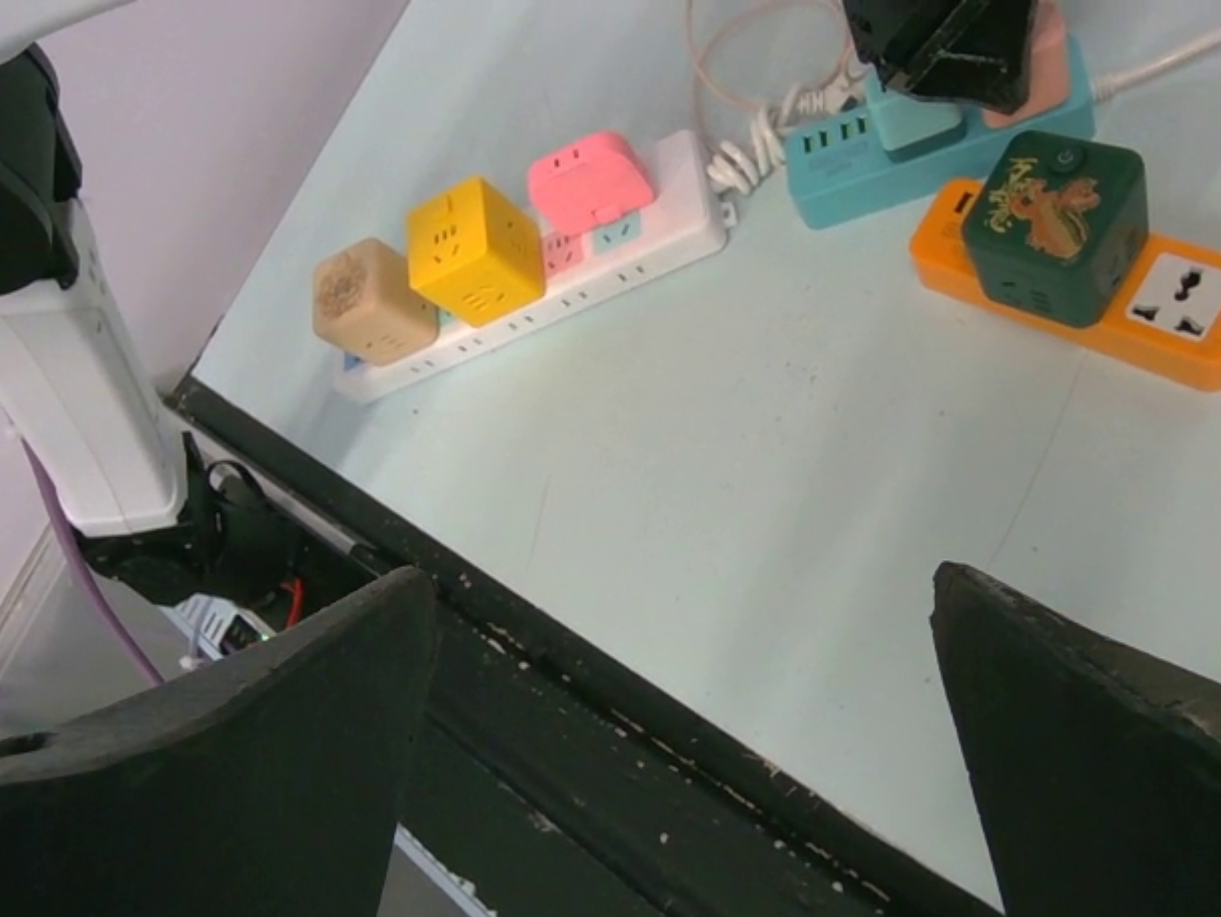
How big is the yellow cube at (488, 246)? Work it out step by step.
Real span ≈ 8.6 cm
Edge pixels: (411, 285), (533, 224)
Apparent span = √((533 - 411)² + (285 - 224)²) = 136 px
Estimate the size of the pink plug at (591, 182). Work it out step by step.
Real span ≈ 6.6 cm
Edge pixels: (537, 209), (636, 161)
Apparent span = √((636 - 537)² + (209 - 161)²) = 110 px
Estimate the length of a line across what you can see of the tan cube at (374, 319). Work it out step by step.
Real span ≈ 7.5 cm
Edge pixels: (333, 257), (401, 359)
Apparent span = √((401 - 333)² + (359 - 257)²) = 123 px
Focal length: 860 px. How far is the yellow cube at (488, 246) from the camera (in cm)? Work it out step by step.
Distance from the camera = focal length · real span / apparent span = 860 · 8.6 / 136 = 54.4 cm
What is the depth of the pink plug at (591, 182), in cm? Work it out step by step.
Distance from the camera = focal length · real span / apparent span = 860 · 6.6 / 110 = 51.6 cm
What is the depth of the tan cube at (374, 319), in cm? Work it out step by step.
Distance from the camera = focal length · real span / apparent span = 860 · 7.5 / 123 = 52.4 cm
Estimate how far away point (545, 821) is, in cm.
46.0
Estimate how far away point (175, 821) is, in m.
0.073
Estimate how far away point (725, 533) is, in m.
0.471
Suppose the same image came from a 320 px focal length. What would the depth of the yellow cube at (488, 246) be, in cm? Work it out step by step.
Distance from the camera = focal length · real span / apparent span = 320 · 8.6 / 136 = 20.2 cm
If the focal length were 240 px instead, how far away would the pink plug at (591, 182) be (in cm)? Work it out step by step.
Distance from the camera = focal length · real span / apparent span = 240 · 6.6 / 110 = 14.4 cm
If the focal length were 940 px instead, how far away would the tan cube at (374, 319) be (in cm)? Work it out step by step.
Distance from the camera = focal length · real span / apparent span = 940 · 7.5 / 123 = 57.3 cm
